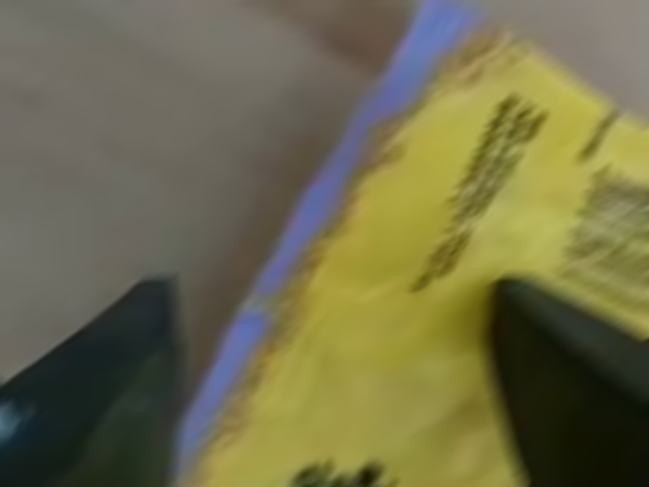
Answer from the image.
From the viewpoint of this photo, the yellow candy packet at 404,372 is eleven centimetres away.
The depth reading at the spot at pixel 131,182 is eleven centimetres.
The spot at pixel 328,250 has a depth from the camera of eleven centimetres.
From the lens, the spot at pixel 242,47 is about eleven centimetres away.
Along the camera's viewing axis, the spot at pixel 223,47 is eleven centimetres out.
